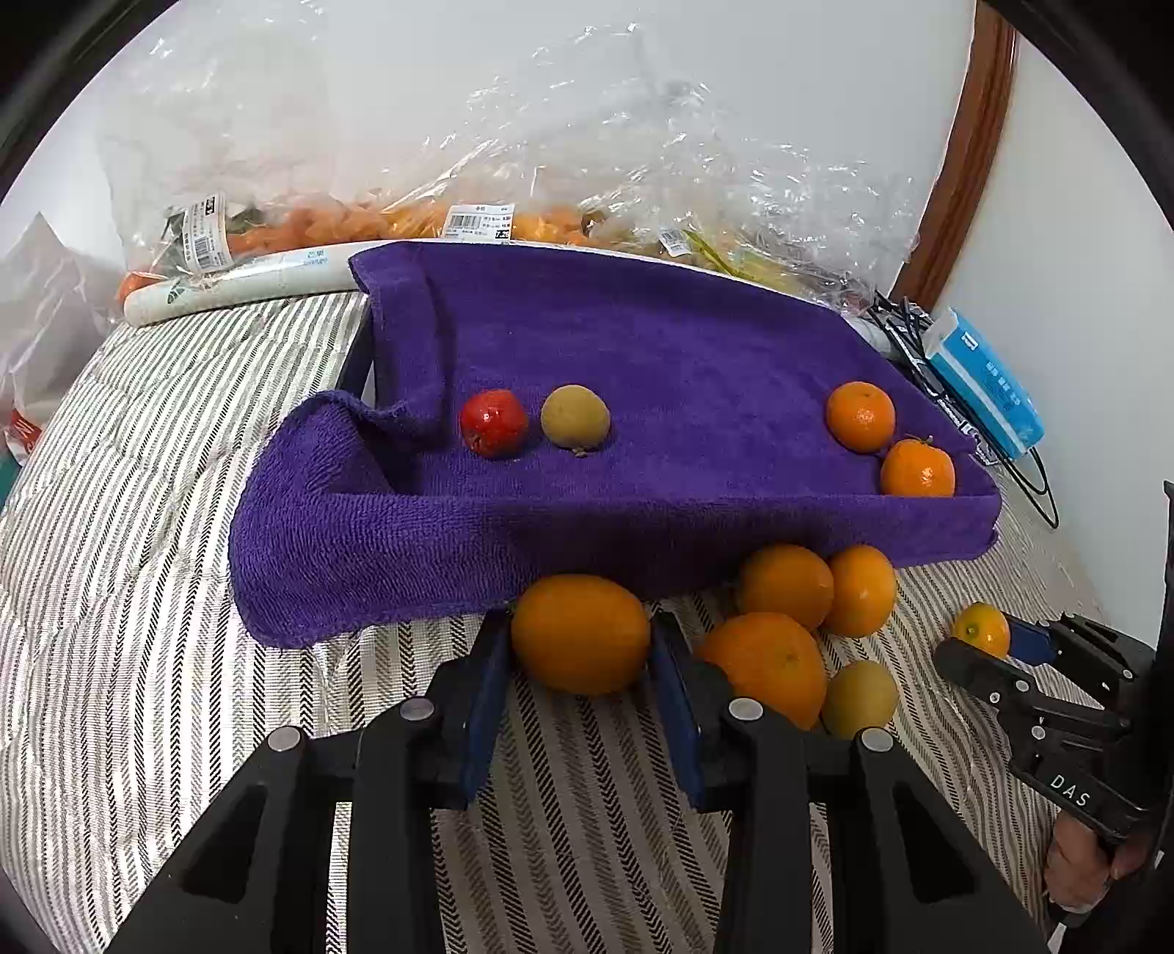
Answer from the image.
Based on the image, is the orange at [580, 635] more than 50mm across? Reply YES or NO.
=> NO
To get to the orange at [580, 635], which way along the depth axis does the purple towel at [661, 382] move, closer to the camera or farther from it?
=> closer
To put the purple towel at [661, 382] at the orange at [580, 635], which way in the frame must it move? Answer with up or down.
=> down
